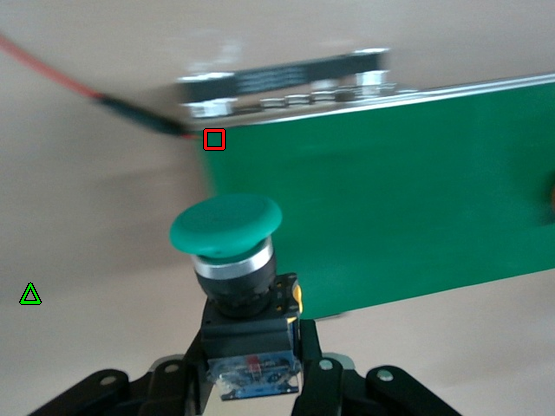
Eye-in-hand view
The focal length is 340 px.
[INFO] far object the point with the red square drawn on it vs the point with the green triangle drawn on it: the point with the green triangle drawn on it
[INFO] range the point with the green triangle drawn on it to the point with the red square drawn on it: 230 mm
